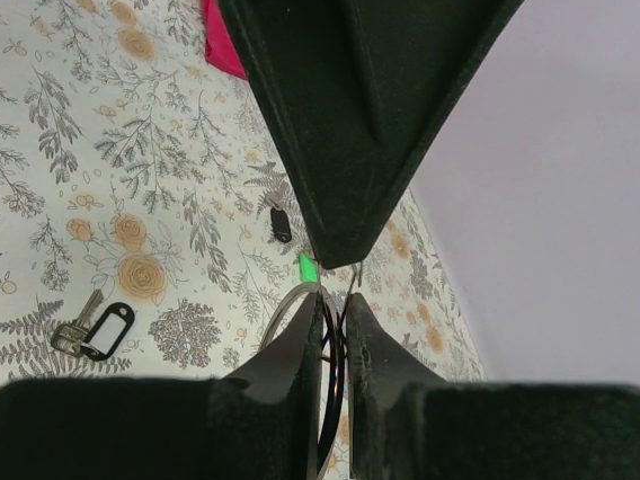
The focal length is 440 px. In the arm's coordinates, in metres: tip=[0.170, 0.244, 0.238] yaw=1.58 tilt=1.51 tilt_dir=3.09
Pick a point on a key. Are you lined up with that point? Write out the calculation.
Key: at (68, 337)
Spot straight below the gripper: (93, 422)
Error right in the image ≈ -0.033 m
Error up in the image ≈ 0.049 m
Image right, in the arm's axes = (cos(yaw), sin(yaw)) = (cos(1.58), sin(1.58)) = (-0.009, 1.000)
Image up, in the arm's axes = (-sin(yaw), cos(yaw)) = (-1.000, -0.009)
Move = error right × image right + error up × image up = -0.033 × (-0.009, 1.000) + 0.049 × (-1.000, -0.009) = (-0.049, -0.033) m
New position = tip + move = (0.170, 0.244) + (-0.049, -0.033) = (0.121, 0.211) m
Distance to move = √((-0.049)² + (-0.033)²) = 0.059 m
Lined up (within 0.02 m)? 0.059 ≥ 0.02, so no
